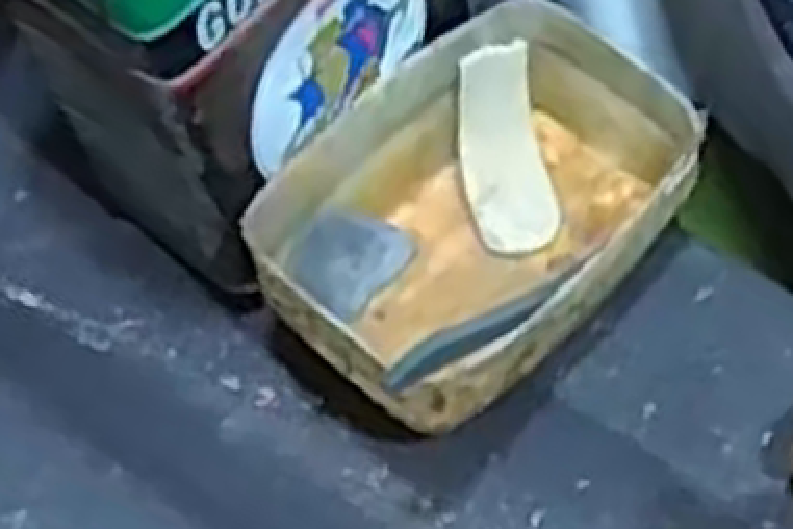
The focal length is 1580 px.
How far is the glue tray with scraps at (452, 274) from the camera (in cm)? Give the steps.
Opposite edges: (319, 356), (625, 51)
Real span: about 18.3 cm
Apparent span = sqrt((625 - 319)^2 + (356 - 51)^2) = 432 px
Depth = focal length * real span / apparent span = 1580 * 18.3 / 432 = 66.9 cm
